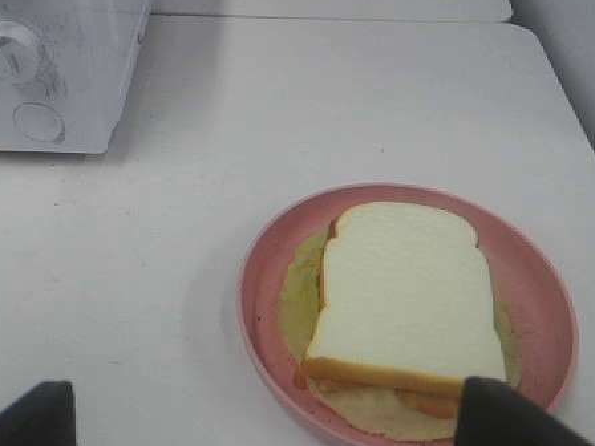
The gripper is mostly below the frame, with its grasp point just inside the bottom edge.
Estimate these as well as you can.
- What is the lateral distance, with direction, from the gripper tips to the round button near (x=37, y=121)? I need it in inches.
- Roughly 6.4 in to the left.
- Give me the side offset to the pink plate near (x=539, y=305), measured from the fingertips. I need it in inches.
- Estimate: 7.0 in to the right.
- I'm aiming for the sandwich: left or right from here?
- For the sandwich, it's right.
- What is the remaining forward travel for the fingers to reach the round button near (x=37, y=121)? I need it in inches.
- Approximately 15.8 in.
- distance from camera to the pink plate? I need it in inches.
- Around 16.5 in.
